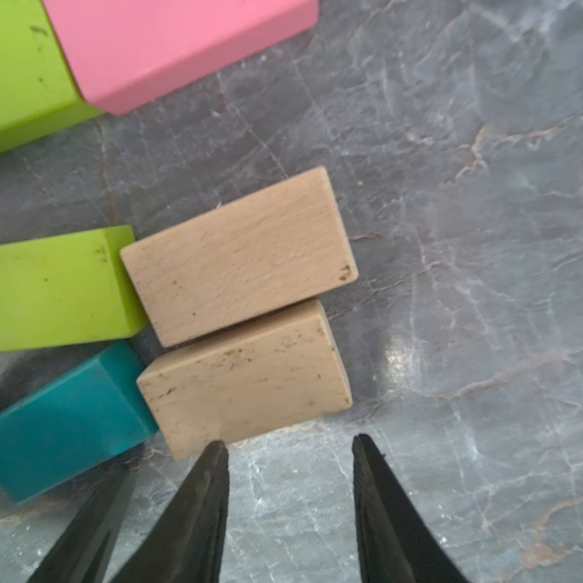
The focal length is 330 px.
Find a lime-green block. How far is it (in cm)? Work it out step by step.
Location: (30, 292)
Edge pixels: (23, 241), (40, 348)
Span in the image = sqrt((40 - 23)^2 + (348 - 241)^2) = 108 px
Actual span: about 3.0 cm
Depth = focal length * actual span / span in the image = 330 * 3.0 / 108 = 9.2 cm
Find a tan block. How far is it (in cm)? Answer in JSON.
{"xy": [244, 388], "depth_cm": 9.8}
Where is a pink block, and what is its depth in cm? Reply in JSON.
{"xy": [172, 46], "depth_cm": 7.7}
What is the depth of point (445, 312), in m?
0.101
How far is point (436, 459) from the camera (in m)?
0.114
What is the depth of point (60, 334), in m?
0.097
